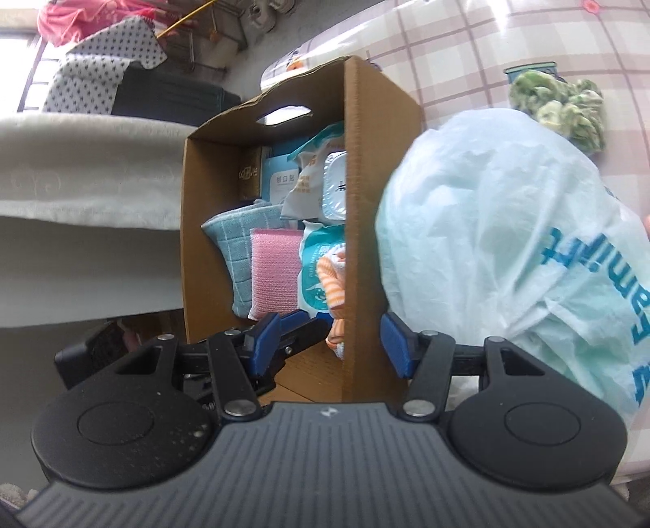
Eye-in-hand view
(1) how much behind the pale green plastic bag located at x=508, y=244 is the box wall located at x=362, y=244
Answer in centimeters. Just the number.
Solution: 6.9
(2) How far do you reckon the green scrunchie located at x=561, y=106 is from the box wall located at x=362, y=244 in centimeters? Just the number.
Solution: 18.5
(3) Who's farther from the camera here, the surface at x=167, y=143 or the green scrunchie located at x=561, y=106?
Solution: surface at x=167, y=143
